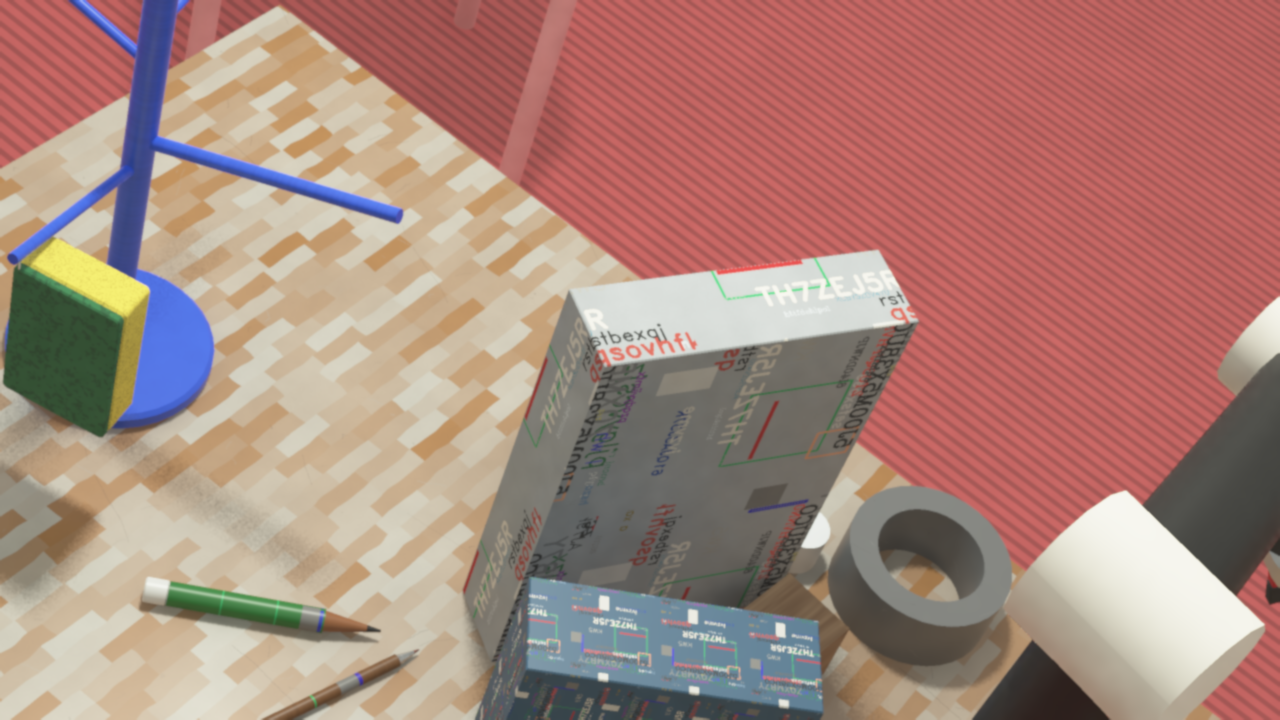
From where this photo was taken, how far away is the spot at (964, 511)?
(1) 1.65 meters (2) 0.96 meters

(1)

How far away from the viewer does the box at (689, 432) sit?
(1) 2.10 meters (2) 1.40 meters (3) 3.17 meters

(2)

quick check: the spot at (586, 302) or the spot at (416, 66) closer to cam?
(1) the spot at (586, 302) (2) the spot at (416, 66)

(1)

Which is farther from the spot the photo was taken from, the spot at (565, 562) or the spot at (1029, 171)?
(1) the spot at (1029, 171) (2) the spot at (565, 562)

(1)

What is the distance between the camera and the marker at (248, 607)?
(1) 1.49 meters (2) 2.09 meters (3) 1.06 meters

(1)

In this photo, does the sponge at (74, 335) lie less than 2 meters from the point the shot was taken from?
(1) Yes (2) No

(1)

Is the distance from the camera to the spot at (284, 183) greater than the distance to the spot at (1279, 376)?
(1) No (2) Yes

(2)

